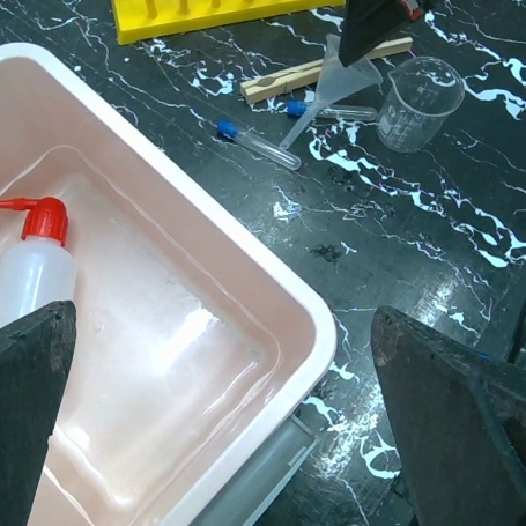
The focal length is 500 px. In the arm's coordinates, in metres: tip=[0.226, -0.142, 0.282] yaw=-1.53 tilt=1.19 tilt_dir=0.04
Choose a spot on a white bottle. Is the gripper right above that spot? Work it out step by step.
White bottle: at (38, 272)
Where the gripper would land: (218, 378)
Offset right in the picture: about -0.137 m
Offset up in the picture: about 0.074 m
Picture right, in the arm's axes = (cos(yaw), sin(yaw)) = (cos(-1.53), sin(-1.53)) = (0.041, -0.999)
Picture up, in the arm's axes = (-sin(yaw), cos(yaw)) = (0.999, 0.041)
Move = offset right * picture right + offset up * picture up = -0.137 * (0.041, -0.999) + 0.074 * (0.999, 0.041) = (0.068, 0.140) m
Target = tip + move = (0.226, -0.142) + (0.068, 0.140) = (0.294, -0.002) m
Length of the move = sqrt(0.068^2 + 0.140^2) = 0.156 m
Lined up (within 0.02 m)? 0.156 >= 0.02, so no
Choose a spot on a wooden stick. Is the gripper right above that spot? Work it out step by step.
Wooden stick: at (301, 75)
Where the gripper would land: (218, 378)
Offset right in the picture: about 0.075 m
Offset up in the picture: about 0.279 m
Picture right, in the arm's axes = (cos(yaw), sin(yaw)) = (cos(-1.53), sin(-1.53)) = (0.041, -0.999)
Picture up, in the arm's axes = (-sin(yaw), cos(yaw)) = (0.999, 0.041)
Move = offset right * picture right + offset up * picture up = 0.075 * (0.041, -0.999) + 0.279 * (0.999, 0.041) = (0.282, -0.063) m
Target = tip + move = (0.226, -0.142) + (0.282, -0.063) = (0.508, -0.205) m
Length of the move = sqrt(0.282^2 + (-0.063)^2) = 0.289 m
Lined up (within 0.02 m)? 0.289 >= 0.02, so no
